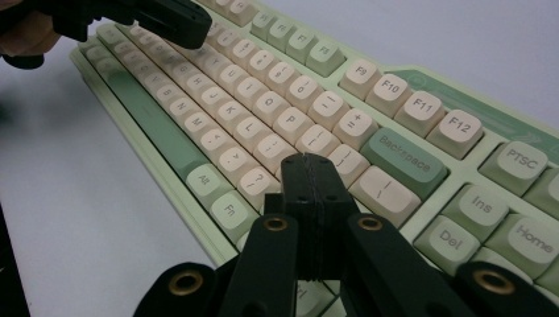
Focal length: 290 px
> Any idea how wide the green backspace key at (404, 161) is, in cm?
approx. 1.8 centimetres
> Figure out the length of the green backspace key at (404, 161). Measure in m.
approx. 0.036 metres
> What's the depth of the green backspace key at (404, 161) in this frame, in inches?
approx. 5.1 inches
